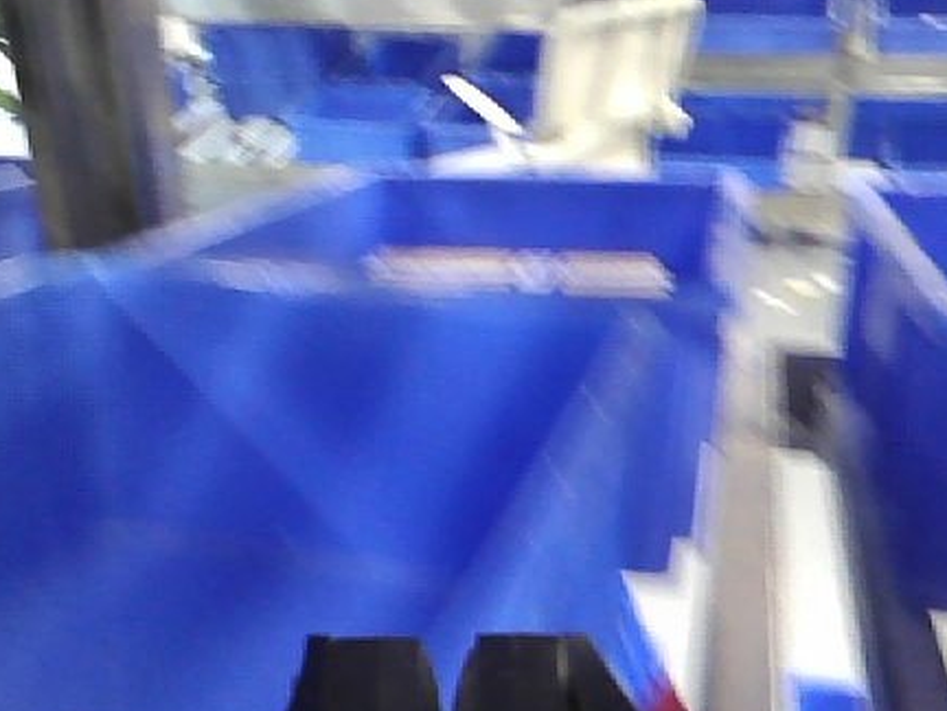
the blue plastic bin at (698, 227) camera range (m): 0.916
